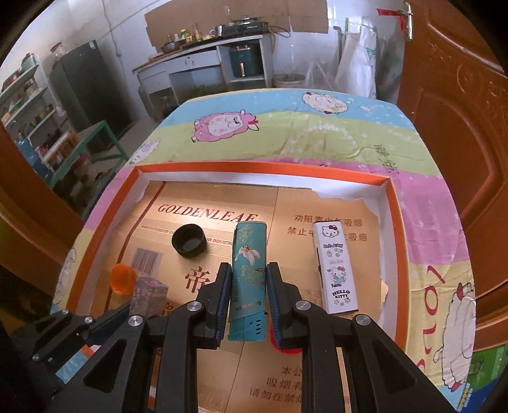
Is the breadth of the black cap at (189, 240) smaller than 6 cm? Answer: yes
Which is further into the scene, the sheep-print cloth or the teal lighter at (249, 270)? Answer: the sheep-print cloth
